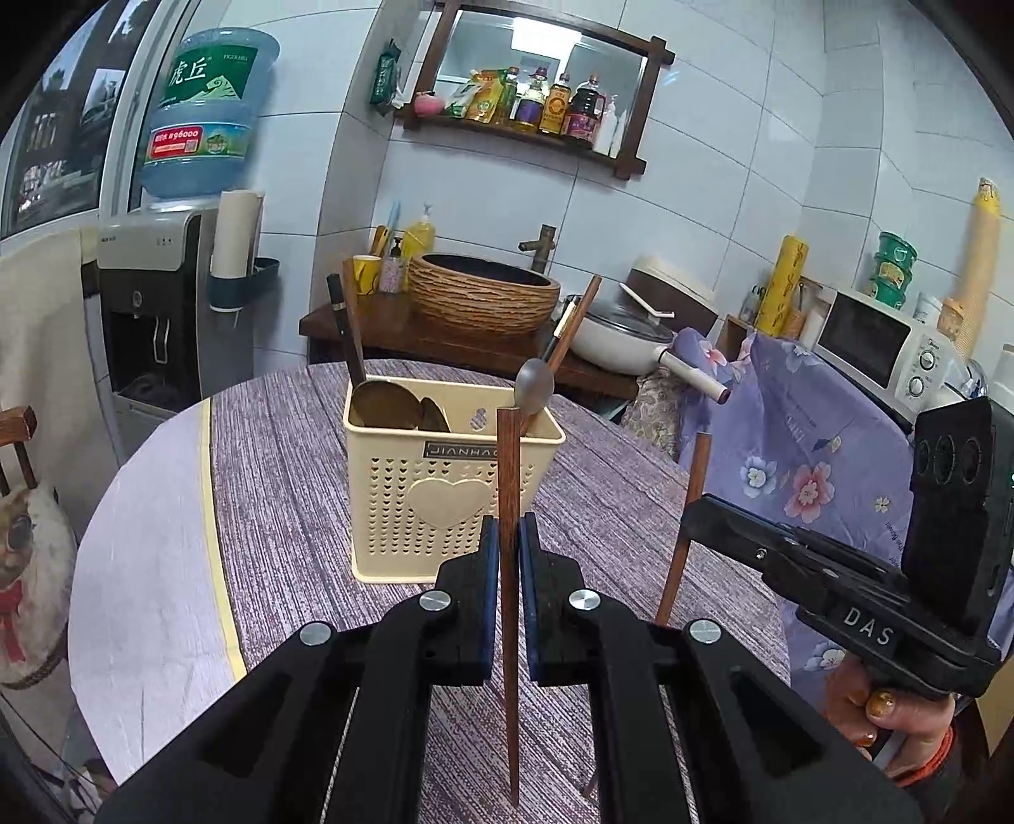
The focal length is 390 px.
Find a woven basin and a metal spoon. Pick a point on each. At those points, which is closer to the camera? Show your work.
Woven basin: pixel (483, 302), depth ≈ 78.3 cm
Metal spoon: pixel (534, 381), depth ≈ 27.4 cm
Compare the depths: 27.4 < 78.3
Closer: metal spoon
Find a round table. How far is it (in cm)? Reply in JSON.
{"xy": [273, 508], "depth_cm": 31.2}
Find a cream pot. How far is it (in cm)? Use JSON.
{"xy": [618, 340], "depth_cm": 79.8}
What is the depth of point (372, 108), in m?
0.685
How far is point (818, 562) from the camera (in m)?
0.091
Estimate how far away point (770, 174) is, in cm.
94.1
